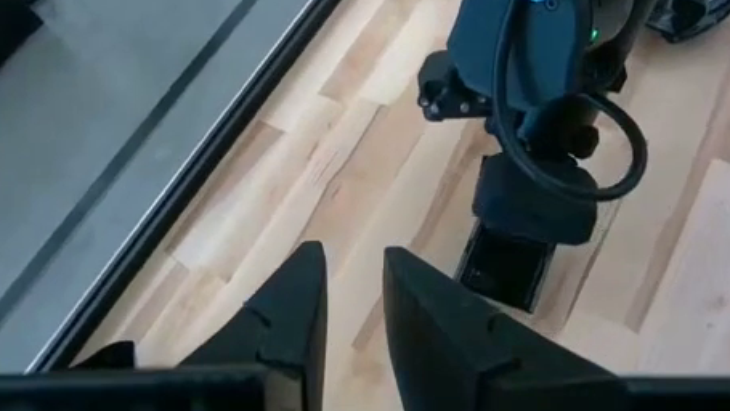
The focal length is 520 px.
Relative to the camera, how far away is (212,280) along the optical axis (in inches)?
19.07

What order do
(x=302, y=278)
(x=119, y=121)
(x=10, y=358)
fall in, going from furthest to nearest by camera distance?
(x=119, y=121) > (x=10, y=358) > (x=302, y=278)

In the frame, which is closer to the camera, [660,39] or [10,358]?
[660,39]

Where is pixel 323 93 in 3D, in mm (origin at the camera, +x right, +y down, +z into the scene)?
(-46, -121, 556)

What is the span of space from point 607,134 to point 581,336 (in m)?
0.174

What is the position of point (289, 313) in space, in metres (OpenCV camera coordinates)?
(-0.011, 0.015, 0.074)

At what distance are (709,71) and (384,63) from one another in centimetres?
28.8

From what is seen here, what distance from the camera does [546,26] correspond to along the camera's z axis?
22.7cm

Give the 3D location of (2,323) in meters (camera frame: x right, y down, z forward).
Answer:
(-1.181, 0.388, 1.591)

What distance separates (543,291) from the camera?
16.27 inches

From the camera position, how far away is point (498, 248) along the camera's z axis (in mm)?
416

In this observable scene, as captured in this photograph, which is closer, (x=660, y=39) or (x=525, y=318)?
(x=525, y=318)

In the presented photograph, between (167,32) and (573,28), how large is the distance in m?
2.184

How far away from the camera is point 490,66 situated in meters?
0.247

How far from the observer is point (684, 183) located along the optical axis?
425 millimetres

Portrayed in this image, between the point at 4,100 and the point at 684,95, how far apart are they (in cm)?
257.4

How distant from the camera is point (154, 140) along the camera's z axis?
1.809 m

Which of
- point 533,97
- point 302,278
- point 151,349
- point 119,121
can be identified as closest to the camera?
point 302,278

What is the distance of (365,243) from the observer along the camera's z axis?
18.36 inches

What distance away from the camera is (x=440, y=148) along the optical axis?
0.491 metres

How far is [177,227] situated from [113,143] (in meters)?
1.554

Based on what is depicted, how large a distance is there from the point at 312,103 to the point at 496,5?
340 millimetres
